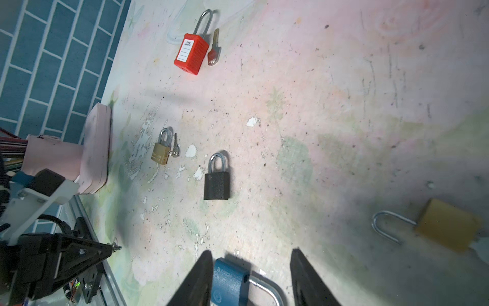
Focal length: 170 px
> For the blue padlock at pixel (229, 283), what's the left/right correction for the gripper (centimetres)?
1.7 cm left
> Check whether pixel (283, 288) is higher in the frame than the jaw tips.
No
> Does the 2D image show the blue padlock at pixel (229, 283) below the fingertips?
Yes
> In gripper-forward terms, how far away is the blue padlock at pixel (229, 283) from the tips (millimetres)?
Around 31 mm
